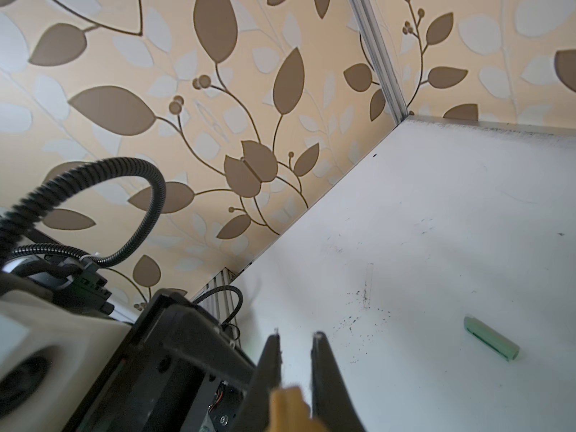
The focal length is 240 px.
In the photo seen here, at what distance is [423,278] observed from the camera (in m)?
0.40

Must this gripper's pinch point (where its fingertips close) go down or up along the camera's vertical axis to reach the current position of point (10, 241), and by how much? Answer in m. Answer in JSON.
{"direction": "up", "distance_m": 0.039}

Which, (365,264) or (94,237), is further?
(94,237)

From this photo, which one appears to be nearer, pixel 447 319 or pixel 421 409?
pixel 421 409

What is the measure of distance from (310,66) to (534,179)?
536mm

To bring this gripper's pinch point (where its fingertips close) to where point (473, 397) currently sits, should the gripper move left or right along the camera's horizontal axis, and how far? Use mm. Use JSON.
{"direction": "right", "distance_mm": 213}

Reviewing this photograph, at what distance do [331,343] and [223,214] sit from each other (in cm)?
45.0

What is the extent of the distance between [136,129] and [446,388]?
725 millimetres

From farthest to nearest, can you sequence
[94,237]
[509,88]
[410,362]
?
1. [94,237]
2. [509,88]
3. [410,362]

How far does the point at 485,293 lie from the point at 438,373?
0.404 feet

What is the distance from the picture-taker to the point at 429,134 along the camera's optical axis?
0.61 metres

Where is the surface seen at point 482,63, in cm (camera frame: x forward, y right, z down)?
(46.8, 39.3, -28.9)

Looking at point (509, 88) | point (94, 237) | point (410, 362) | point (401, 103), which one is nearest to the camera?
point (410, 362)

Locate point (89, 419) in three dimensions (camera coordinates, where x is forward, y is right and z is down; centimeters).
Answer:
(11.7, -9.2, 8.8)

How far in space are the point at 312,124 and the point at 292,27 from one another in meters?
0.23

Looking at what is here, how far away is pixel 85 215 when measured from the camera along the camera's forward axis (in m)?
0.61

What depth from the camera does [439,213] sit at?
1.489 ft

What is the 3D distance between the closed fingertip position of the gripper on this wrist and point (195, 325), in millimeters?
66

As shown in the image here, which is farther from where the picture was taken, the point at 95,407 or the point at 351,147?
the point at 351,147

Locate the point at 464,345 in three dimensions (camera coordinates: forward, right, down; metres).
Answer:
(0.312, 0.230, 0.158)

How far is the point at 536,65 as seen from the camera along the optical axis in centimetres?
39.6

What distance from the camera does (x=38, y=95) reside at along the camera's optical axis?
497 millimetres

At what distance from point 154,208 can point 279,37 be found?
593 millimetres

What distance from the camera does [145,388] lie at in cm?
12.5

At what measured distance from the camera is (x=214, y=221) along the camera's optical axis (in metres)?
0.72

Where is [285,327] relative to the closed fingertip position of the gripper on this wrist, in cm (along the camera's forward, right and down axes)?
(40.8, -0.6, 16.5)

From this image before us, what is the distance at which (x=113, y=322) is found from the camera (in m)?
0.12
